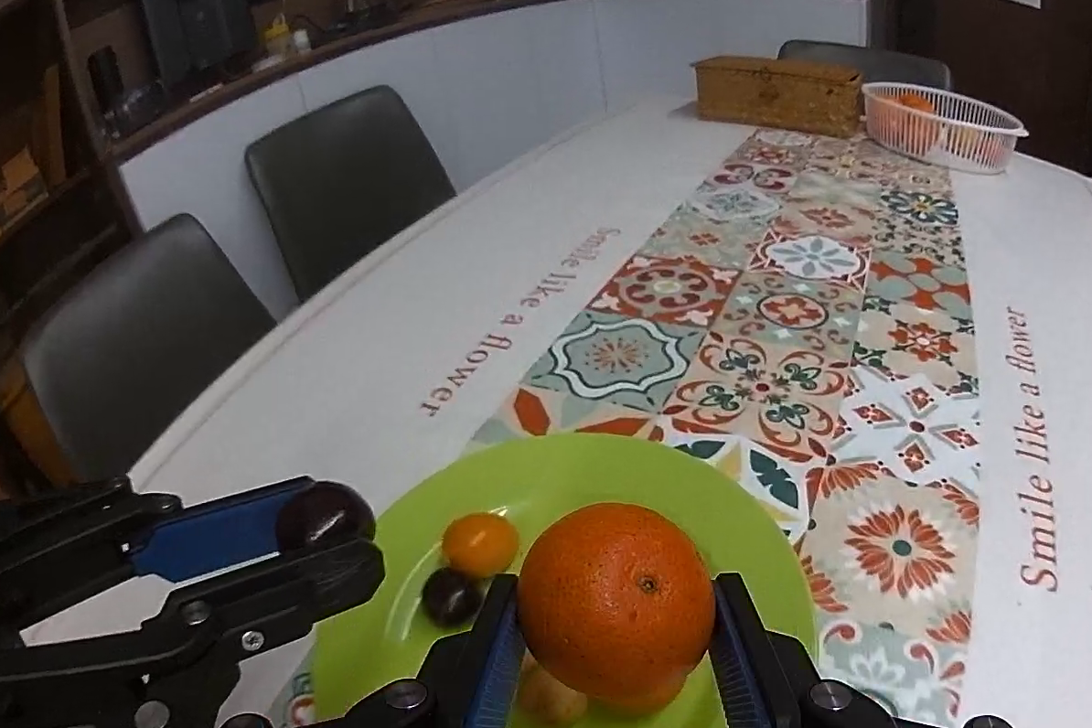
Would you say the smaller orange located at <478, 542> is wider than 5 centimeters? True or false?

false

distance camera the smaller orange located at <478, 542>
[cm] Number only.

24.1

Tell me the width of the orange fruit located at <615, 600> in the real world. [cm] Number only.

3.9

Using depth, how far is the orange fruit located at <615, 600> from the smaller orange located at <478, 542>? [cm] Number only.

15.5

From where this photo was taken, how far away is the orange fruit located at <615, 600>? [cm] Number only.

9.9

